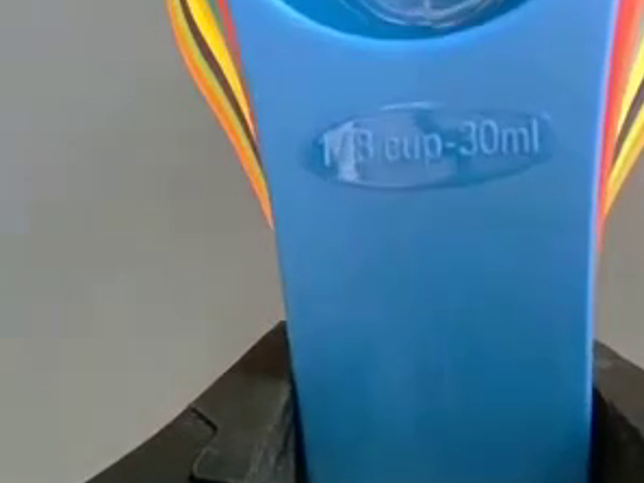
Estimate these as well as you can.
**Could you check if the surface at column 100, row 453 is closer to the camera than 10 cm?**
Nope

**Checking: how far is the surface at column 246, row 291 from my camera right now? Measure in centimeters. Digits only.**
20.5

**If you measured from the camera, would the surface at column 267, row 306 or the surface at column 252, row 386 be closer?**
surface at column 252, row 386

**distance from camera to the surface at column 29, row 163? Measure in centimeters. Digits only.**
21.7

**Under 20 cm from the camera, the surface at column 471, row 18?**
Yep

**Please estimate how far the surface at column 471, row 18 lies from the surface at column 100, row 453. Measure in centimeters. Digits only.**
17.9

